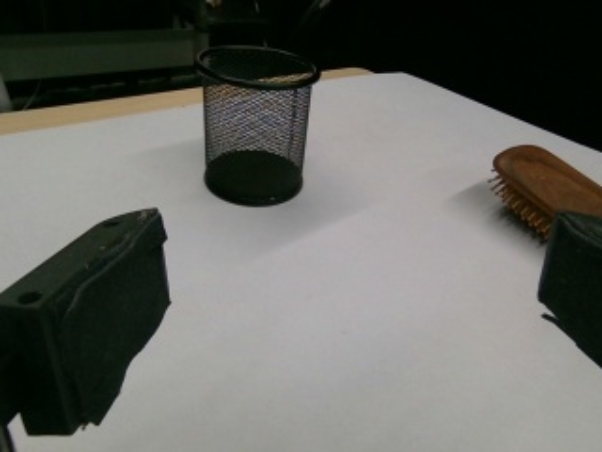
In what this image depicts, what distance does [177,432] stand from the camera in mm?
182

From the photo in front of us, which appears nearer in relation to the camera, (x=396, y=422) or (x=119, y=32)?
(x=396, y=422)

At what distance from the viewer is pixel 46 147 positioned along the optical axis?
36.4cm

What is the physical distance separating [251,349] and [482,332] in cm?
13.9

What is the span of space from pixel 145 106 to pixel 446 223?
14.81 inches

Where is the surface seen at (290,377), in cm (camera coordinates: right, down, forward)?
(-0.5, 7.7, 20.8)

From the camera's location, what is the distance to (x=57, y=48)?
147.5 centimetres

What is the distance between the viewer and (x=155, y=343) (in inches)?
8.54

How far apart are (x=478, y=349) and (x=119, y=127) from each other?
0.373 m

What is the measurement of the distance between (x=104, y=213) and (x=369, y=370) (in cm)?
21.2

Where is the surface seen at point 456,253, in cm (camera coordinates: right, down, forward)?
(11.8, 2.1, 30.2)

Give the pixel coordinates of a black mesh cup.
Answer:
[254, 121]

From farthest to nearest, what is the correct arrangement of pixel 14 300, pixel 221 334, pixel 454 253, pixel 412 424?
pixel 454 253, pixel 221 334, pixel 412 424, pixel 14 300

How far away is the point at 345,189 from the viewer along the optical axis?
360mm

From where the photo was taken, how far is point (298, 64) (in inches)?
12.69

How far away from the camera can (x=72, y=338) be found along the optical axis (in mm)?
65

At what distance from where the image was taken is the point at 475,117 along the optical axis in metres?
0.543

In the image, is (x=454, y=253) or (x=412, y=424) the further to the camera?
(x=454, y=253)
